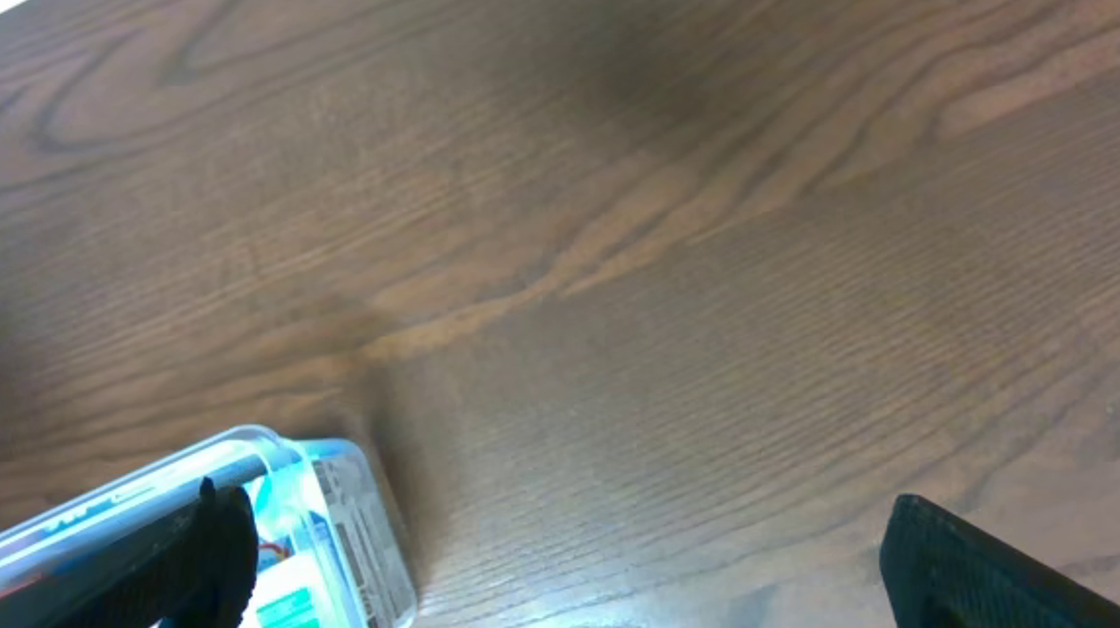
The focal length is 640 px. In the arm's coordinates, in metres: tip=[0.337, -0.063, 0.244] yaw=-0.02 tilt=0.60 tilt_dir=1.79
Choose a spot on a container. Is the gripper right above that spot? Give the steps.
Container: at (331, 607)
Going straight down, the gripper lands at: (645, 448)
Error right in the picture ≈ -0.142 m
Error up in the picture ≈ -0.072 m
Picture right, in the arm's axes = (cos(yaw), sin(yaw)) = (cos(-0.02), sin(-0.02)) = (1.000, -0.020)
Picture up, in the arm's axes = (-sin(yaw), cos(yaw)) = (0.020, 1.000)
Move = error right × picture right + error up × picture up = -0.142 × (1.000, -0.020) + (-0.072) × (0.020, 1.000) = (-0.143, -0.069) m
New position = tip + move = (0.337, -0.063) + (-0.143, -0.069) = (0.194, -0.132) m
Distance to move = √((-0.143)² + (-0.069)²) = 0.159 m
Lined up (within 0.02 m)? 0.159 ≥ 0.02, so no
